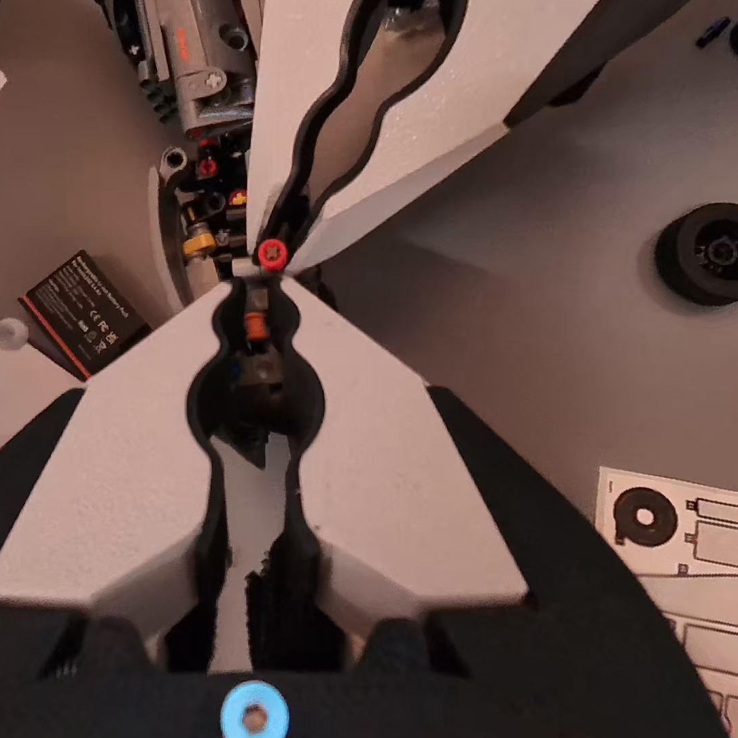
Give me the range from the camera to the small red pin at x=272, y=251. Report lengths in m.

About 0.137m.

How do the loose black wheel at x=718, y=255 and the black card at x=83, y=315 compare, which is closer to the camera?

Looks like the black card.

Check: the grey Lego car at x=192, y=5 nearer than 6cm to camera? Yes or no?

no

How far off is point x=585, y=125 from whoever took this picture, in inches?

Roughly 11.1in.

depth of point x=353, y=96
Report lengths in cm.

Its depth is about 27.2cm.

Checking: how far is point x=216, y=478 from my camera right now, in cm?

Depth: 7.6cm.

